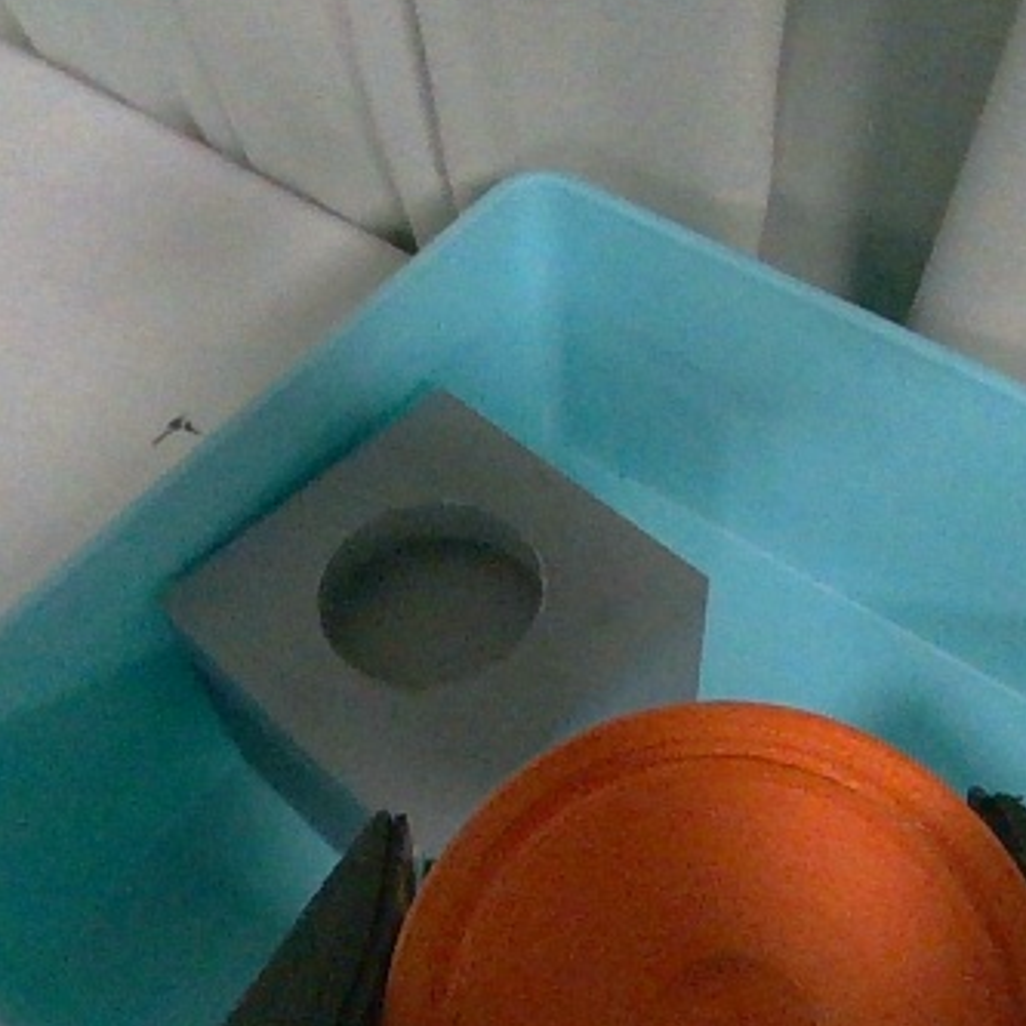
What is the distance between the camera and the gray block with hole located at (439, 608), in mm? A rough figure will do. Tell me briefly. I'd say 283 millimeters.
